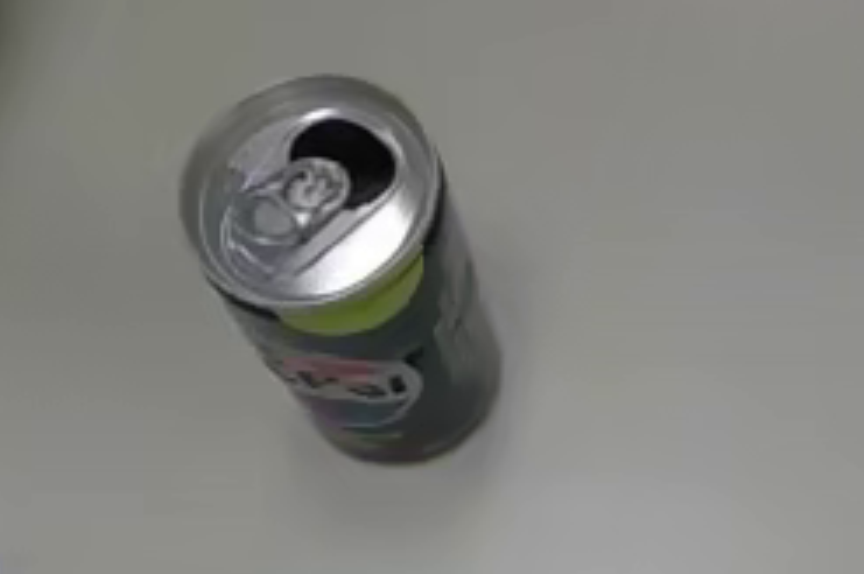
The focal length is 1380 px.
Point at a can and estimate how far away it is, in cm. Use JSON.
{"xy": [344, 246], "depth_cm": 26.6}
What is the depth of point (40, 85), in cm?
41.5
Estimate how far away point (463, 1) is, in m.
0.41
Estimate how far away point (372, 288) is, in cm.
26.3
